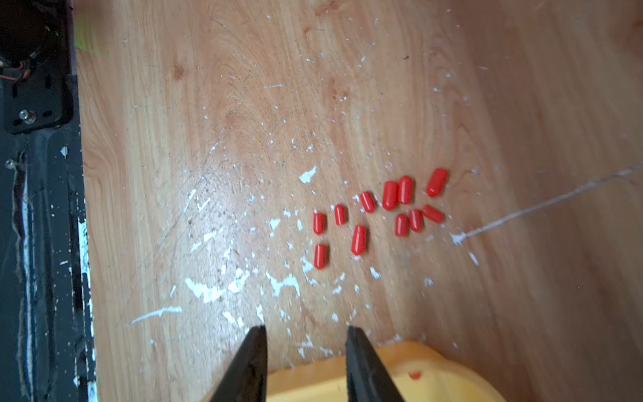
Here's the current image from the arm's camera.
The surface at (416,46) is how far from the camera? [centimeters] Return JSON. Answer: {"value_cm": 24.8}
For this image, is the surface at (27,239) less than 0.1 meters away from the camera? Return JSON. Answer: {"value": false}
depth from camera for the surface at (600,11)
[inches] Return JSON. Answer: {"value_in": 9.5}
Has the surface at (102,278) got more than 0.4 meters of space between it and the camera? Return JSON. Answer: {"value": false}
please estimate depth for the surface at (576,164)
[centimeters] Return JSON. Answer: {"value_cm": 22.4}
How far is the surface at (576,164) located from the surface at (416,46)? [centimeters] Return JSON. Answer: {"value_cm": 17.0}
